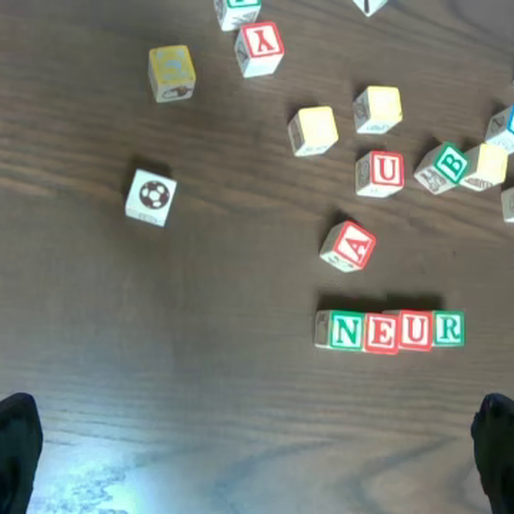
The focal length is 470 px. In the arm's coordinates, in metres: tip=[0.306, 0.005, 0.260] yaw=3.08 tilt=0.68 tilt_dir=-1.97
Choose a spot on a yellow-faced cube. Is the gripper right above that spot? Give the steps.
Yellow-faced cube: at (172, 72)
Spot straight below the gripper: (159, 362)
Error right in the image ≈ -0.003 m
Error up in the image ≈ 0.219 m
Image right, in the arm's axes = (cos(yaw), sin(yaw)) = (cos(3.08), sin(3.08)) = (-0.998, 0.062)
Image up, in the arm's axes = (-sin(yaw), cos(yaw)) = (-0.062, -0.998)
Move = error right × image right + error up × image up = -0.003 × (-0.998, 0.062) + 0.219 × (-0.062, -0.998) = (-0.011, -0.219) m
Goal = tip + move = (0.306, 0.005) + (-0.011, -0.219) = (0.295, -0.214) m
Distance to move = √((-0.011)² + (-0.219)²) = 0.219 m
Lined up (within 0.02 m)? 0.219 ≥ 0.02, so no
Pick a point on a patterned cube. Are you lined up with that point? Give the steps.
Patterned cube: at (379, 104)
Spot straight below the gripper: (159, 362)
Error right in the image ≈ 0.172 m
Error up in the image ≈ 0.216 m
Image right, in the arm's axes = (cos(yaw), sin(yaw)) = (cos(3.08), sin(3.08)) = (-0.998, 0.062)
Image up, in the arm's axes = (-sin(yaw), cos(yaw)) = (-0.062, -0.998)
Move = error right × image right + error up × image up = 0.172 × (-0.998, 0.062) + 0.216 × (-0.062, -0.998) = (-0.185, -0.205) m
Goal = tip + move = (0.306, 0.005) + (-0.185, -0.205) = (0.121, -0.200) m
Distance to move = √((-0.185)² + (-0.205)²) = 0.276 m
Lined up (within 0.02 m)? 0.276 ≥ 0.02, so no
